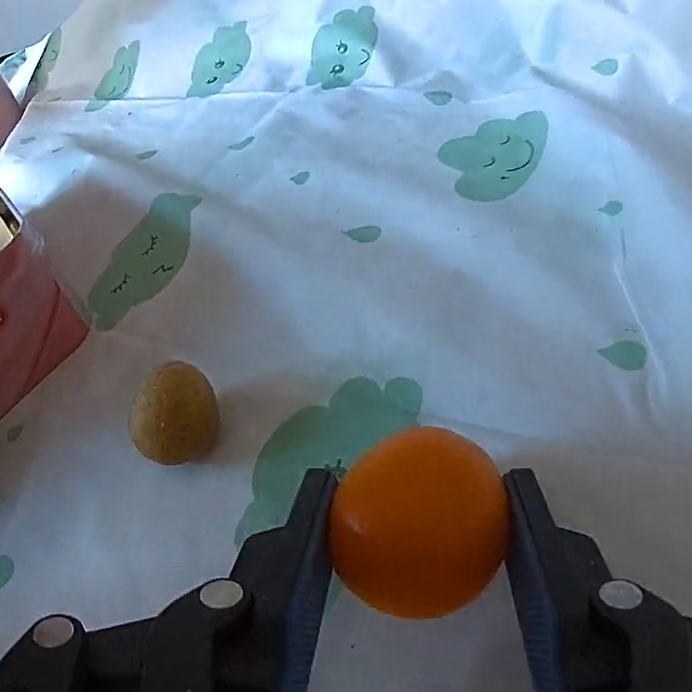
Within the frame, could more equal-width items be lined up side by side to the right of the round brown cork-like fruit at (173, 413) than to its left?
=> Yes.
A box must be placed so both the orange at (420, 514) and the round brown cork-like fruit at (173, 413) are to its left in the image. Which one should it sit just beside, the orange at (420, 514) or the round brown cork-like fruit at (173, 413)?
=> The orange.
